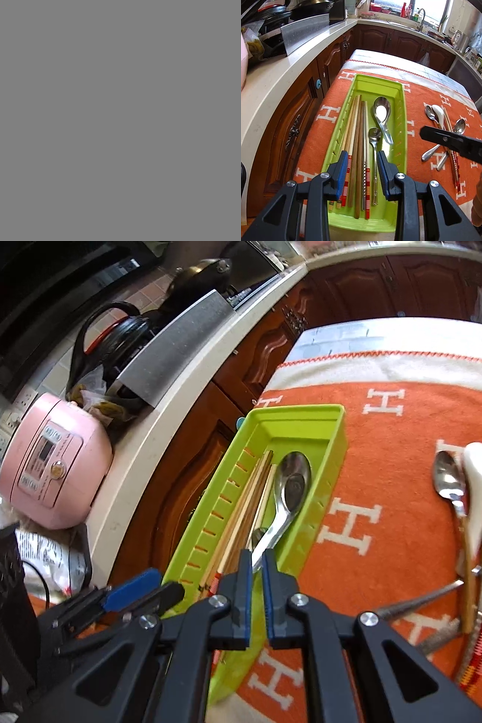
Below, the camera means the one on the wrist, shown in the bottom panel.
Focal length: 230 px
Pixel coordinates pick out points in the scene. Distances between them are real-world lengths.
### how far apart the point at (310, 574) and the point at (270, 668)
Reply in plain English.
distance from the point at (310, 574) to the point at (270, 668) is roughly 9.3 cm

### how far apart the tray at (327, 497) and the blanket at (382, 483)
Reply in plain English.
distance from the tray at (327, 497) to the blanket at (382, 483) is roughly 5.3 cm

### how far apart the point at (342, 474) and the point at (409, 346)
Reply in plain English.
distance from the point at (342, 474) to the point at (409, 346) is roughly 24.2 cm

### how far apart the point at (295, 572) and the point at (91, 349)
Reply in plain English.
distance from the point at (295, 572) to the point at (91, 349) is roughly 59.6 cm

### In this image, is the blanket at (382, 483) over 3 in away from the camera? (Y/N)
Y

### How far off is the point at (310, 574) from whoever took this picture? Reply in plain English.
The depth of the point at (310, 574) is 17.3 cm.

